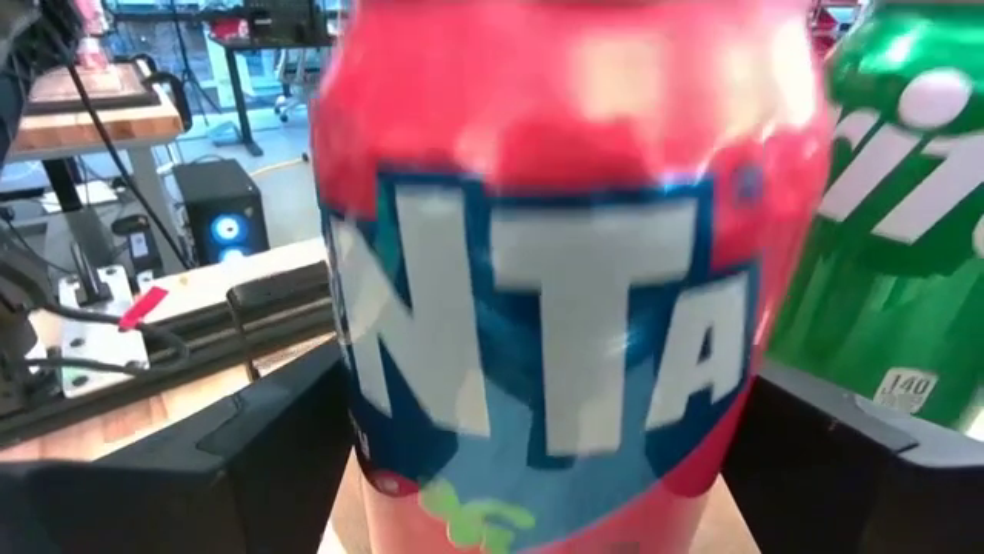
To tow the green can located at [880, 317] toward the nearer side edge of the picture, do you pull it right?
Yes
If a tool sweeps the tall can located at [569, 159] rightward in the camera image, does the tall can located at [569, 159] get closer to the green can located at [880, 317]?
Yes
